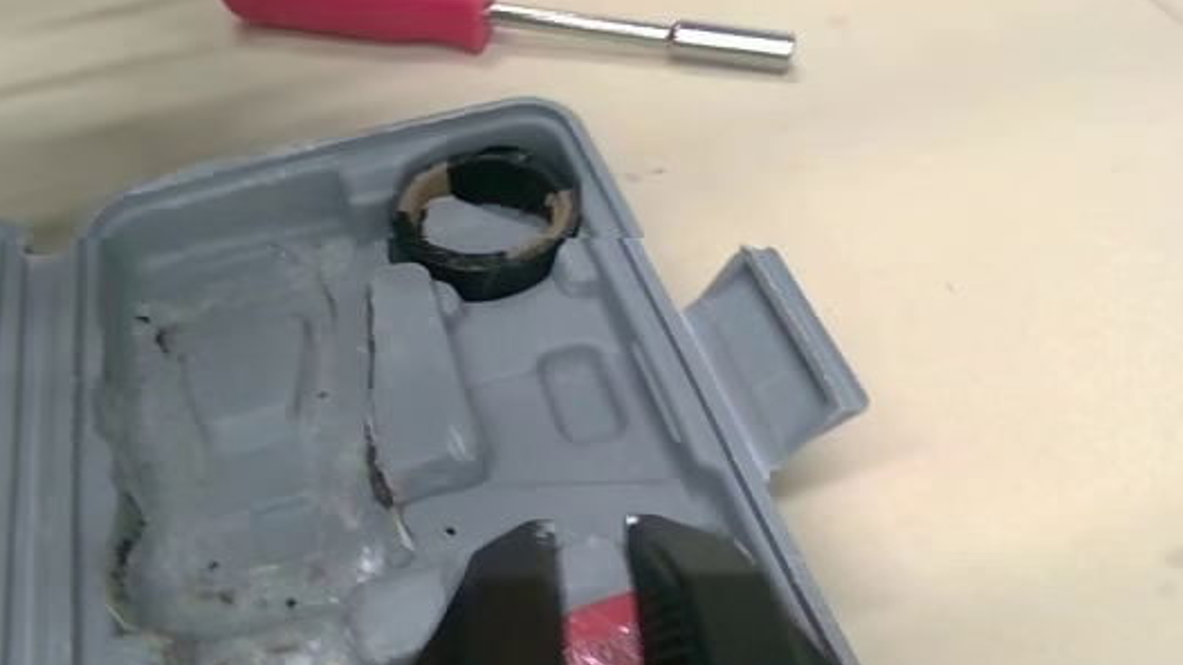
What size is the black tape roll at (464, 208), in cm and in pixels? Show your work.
Actual size ~ 4.1 cm
Opposite edges: (410, 180), (555, 257)
Size in the image = sqrt((555 - 410)**2 + (257 - 180)**2) = 164 px
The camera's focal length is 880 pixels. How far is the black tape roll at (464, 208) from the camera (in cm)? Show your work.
Distance from the camera = focal length * actual size / size in the image = 880 * 4.1 / 164 = 22.0 cm
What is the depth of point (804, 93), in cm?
26.5
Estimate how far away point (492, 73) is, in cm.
27.4
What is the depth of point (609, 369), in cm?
19.3
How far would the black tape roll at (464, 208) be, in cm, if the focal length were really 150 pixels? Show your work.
Distance from the camera = focal length * actual size / size in the image = 150 * 4.1 / 164 = 3.8 cm
